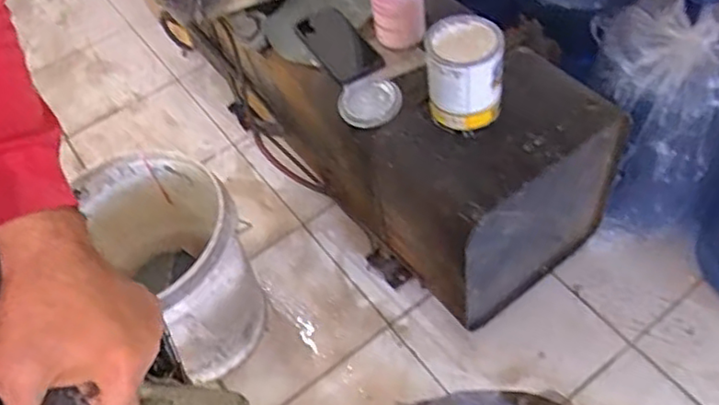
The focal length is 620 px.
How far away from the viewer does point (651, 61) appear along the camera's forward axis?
0.917m

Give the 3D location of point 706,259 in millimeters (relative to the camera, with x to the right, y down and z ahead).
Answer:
(600, 98, 1034)

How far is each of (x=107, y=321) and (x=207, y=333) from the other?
631 millimetres

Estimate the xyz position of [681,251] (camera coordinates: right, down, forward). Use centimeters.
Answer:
(57.7, 8.8, 107.5)

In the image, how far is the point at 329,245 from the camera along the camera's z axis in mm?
1250

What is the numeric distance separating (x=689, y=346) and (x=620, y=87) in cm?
45.9

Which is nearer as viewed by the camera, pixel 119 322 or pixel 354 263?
pixel 119 322

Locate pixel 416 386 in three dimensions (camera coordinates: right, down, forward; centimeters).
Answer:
(9.9, 31.5, 105.7)

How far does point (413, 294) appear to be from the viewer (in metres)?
1.161

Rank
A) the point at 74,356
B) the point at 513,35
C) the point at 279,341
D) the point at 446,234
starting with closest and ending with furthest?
the point at 74,356 < the point at 446,234 < the point at 513,35 < the point at 279,341

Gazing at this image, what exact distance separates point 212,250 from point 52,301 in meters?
0.536

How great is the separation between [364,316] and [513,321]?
27.2cm

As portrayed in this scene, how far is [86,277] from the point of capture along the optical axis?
376 millimetres

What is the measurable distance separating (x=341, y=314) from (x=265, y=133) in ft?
1.252

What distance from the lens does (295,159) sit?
121.7 centimetres

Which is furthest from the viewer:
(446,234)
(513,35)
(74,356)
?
(513,35)

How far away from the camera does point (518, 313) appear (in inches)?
43.09

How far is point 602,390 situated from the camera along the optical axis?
3.278ft

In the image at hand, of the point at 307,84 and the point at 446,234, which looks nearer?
the point at 446,234

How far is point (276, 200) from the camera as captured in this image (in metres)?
1.340

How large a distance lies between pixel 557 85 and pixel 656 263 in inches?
16.18

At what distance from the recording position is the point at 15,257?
36.9 centimetres

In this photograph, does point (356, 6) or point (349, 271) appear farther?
point (349, 271)
